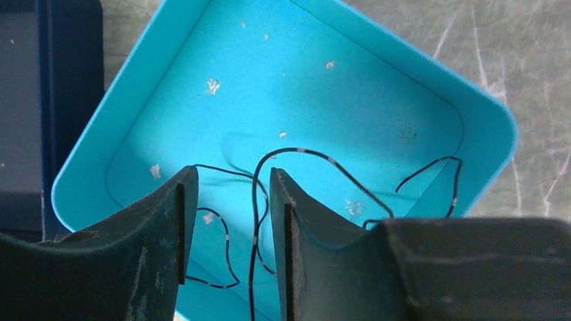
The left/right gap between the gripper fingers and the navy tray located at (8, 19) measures 175 millimeters to the left.
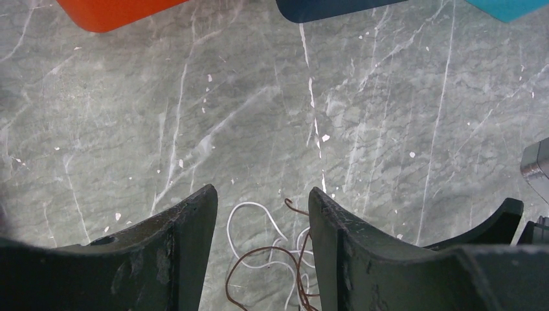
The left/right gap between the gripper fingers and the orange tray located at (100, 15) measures 129 millimeters to the left.
